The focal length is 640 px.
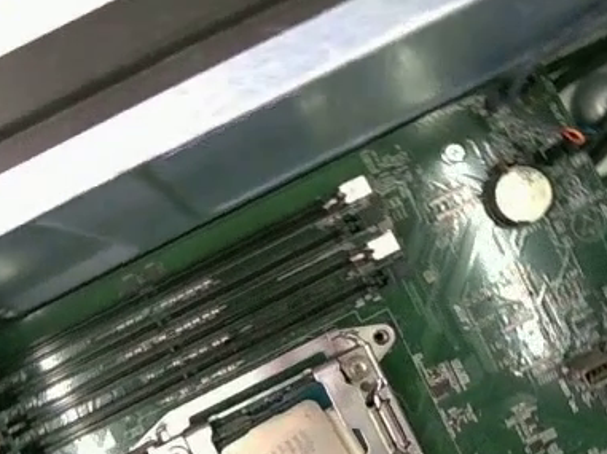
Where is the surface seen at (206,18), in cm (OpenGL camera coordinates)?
(-1.1, 2.4, -7.4)

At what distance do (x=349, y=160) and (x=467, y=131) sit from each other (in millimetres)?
43

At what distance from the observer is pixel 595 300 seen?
0.229m

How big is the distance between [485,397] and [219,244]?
108 millimetres

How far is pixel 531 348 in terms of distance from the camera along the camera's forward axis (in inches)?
8.88

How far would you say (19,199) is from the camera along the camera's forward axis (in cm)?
7.2

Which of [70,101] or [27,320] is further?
[27,320]

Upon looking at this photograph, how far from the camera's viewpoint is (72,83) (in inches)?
2.86

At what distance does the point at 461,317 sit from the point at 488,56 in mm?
88

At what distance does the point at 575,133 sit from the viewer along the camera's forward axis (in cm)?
21.1

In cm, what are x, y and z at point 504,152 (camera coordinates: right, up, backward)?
(7.1, 2.6, -23.1)

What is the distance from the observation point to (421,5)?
0.252 feet

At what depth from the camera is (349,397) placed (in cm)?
21.3

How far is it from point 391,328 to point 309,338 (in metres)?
0.029

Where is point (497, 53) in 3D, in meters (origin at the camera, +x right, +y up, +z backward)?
(0.057, 0.051, -0.194)

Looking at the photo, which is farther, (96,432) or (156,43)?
(96,432)

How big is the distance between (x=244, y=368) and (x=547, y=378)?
10.8cm

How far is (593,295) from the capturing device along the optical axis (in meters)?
0.229

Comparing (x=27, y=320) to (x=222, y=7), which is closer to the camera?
(x=222, y=7)

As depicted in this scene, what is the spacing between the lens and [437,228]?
22.7cm

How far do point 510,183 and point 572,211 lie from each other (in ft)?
0.088
